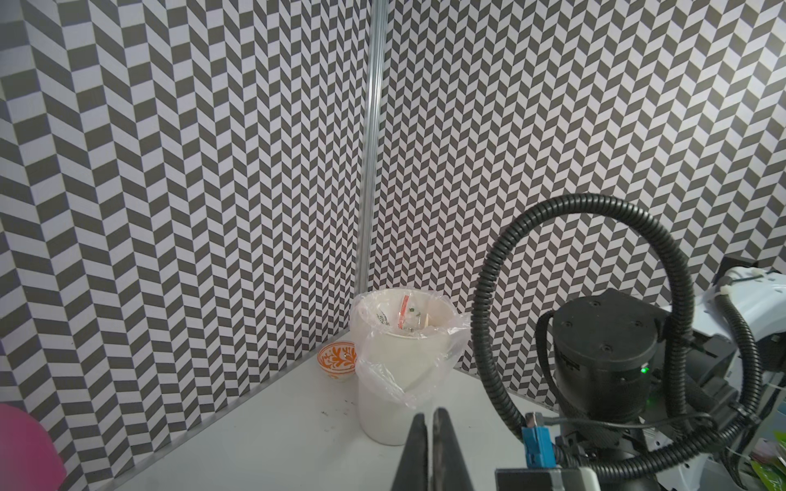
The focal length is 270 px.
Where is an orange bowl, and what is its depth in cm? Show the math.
Location: (337, 353)
Opposite edges: (336, 341), (336, 379)
Apparent size = 379 − 341 = 38 px
Physical size ≈ 8.7 cm
Distance = focal length × physical size / apparent size = 270 × 8.7 / 38 = 61.8 cm
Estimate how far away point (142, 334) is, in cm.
41.3
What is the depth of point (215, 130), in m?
0.436
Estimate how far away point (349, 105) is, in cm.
67.5
